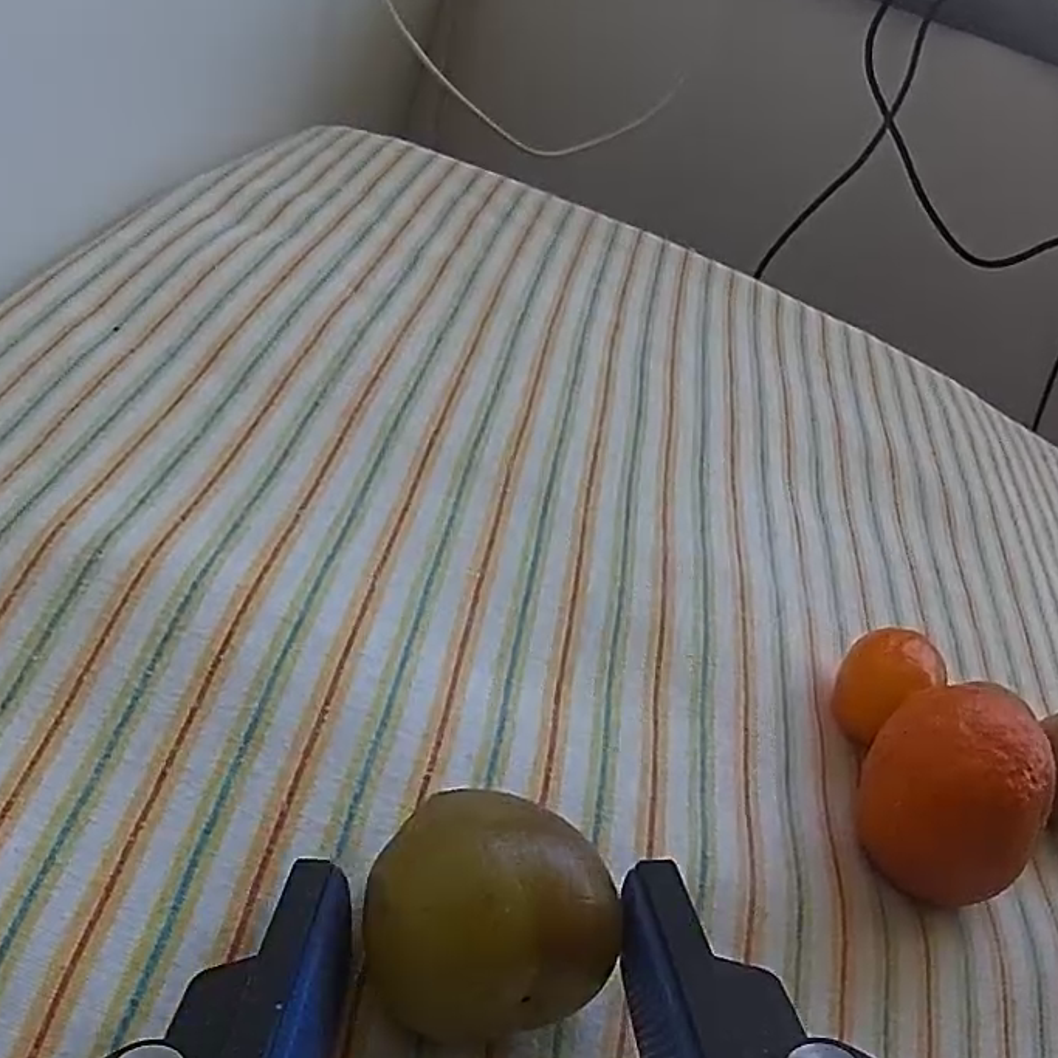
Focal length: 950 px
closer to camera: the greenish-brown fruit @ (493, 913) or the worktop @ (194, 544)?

The greenish-brown fruit.

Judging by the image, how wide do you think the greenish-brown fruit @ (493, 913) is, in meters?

0.030 meters.

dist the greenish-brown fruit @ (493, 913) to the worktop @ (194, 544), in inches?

3.6 inches.

